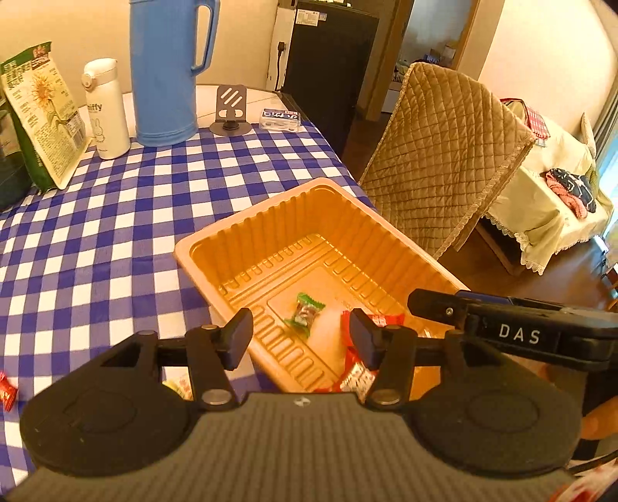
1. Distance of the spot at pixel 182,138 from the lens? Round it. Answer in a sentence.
Seen from the camera, the spot at pixel 182,138 lies at a depth of 49 cm.
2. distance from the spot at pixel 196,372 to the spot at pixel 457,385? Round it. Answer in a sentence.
The Euclidean distance from the spot at pixel 196,372 to the spot at pixel 457,385 measures 7 cm.
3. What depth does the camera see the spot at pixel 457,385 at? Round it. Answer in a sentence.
The spot at pixel 457,385 has a depth from the camera of 6 cm.
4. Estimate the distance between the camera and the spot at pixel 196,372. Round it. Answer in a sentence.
From the viewpoint of this photo, the spot at pixel 196,372 is 7 cm away.
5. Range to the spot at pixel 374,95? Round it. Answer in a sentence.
The camera sees the spot at pixel 374,95 at a depth of 253 cm.
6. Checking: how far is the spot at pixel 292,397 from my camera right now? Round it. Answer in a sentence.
The range from the camera to the spot at pixel 292,397 is 6 cm.
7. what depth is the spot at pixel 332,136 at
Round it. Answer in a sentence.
Relative to the camera, the spot at pixel 332,136 sits at a depth of 107 cm.
